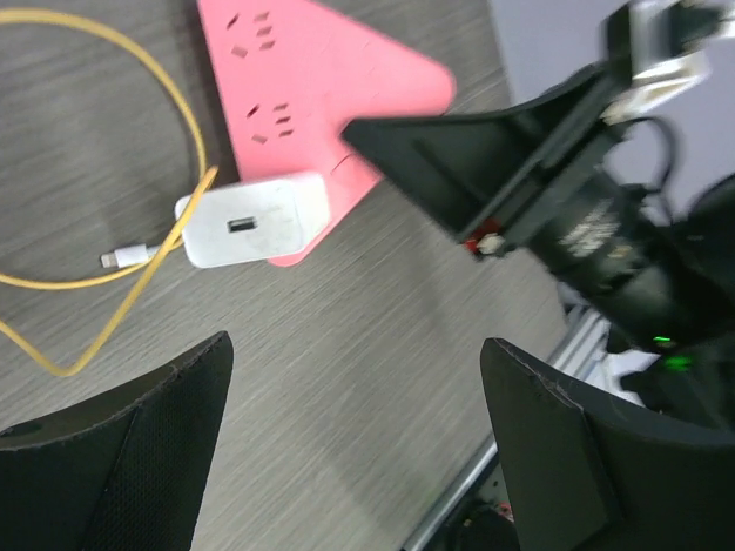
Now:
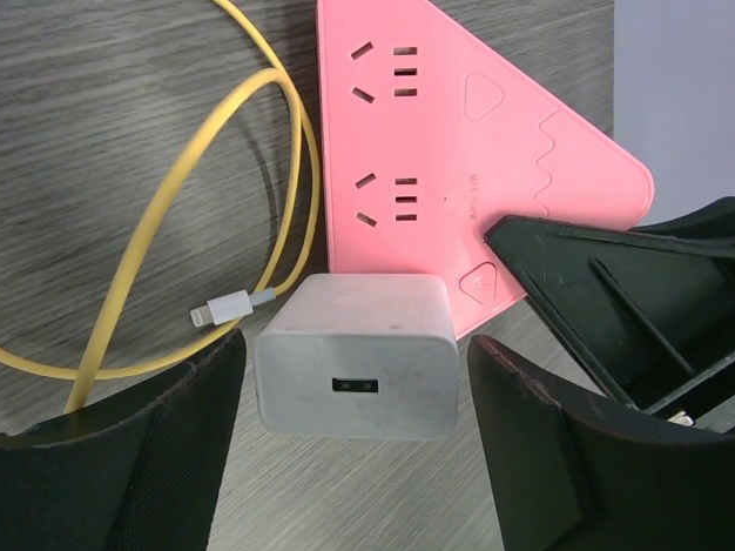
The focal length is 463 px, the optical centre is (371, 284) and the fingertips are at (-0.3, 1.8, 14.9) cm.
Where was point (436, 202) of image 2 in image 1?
[304, 118]
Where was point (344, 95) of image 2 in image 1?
[227, 55]
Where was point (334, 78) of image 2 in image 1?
[218, 45]
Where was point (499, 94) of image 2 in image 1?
[330, 34]
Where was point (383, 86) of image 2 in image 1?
[251, 43]
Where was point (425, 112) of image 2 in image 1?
[283, 55]
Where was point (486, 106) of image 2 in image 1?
[324, 43]
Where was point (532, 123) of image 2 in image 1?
[357, 50]
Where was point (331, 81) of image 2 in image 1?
[217, 48]
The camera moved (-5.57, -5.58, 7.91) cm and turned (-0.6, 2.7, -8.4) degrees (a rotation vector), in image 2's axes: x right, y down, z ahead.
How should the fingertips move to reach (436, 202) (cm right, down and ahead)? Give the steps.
In image 1: (304, 118)
Lens distortion: small
With the camera's turn undone = (304, 118) rotated by (0.6, -2.7, 8.4) degrees = (307, 102)
Shift in x = 307 - 436 = -129 px
Pixels from centre = 307 - 371 = -64 px
Depth = (focal length * move right - pixels from centre * move ahead) / shift = (463 * (-5.57) - (-64) * 7.91) / (-129) = (-2578.91 - (-506.24)) / (-129) = -2072.67 / (-129) = 16.1 cm
Right of the camera = (x - centre x) * depth / focal length = (436 - 371) * 16.1 / 463 = 2.3 cm
Down from the camera = (y - centre y) * depth / focal length = (202 - 284) * 16.1 / 463 = -2.9 cm
From the fingertips = (right, down, depth) - fingertips = (2.3, -2.9, 16.1) - (-0.3, 1.8, 14.9) = (2.6, -4.7, 1.2) cm
Between the fingers? no
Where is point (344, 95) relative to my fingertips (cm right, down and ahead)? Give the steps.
In image 1: (227, 55)
Lens distortion: small
With the camera's turn undone = (227, 55) rotated by (0.6, -2.7, 8.4) degrees = (238, 25)
Shift in x = 238 - 344 = -106 px
Pixels from centre = 238 - 371 = -133 px
Depth = (focal length * move right - pixels from centre * move ahead) / shift = (463 * (-5.57) - (-133) * 7.91) / (-106) = (-2578.91 - (-1052.03)) / (-106) = -1526.88 / (-106) = 14.4 cm
Right of the camera = (x - centre x) * depth / focal length = (344 - 371) * 14.4 / 463 = -0.8 cm
Down from the camera = (y - centre y) * depth / focal length = (95 - 284) * 14.4 / 463 = -5.9 cm
From the fingertips = (right, down, depth) - fingertips = (-0.8, -5.9, 14.4) - (-0.3, 1.8, 14.9) = (-0.5, -7.7, -0.5) cm
Between the fingers? no
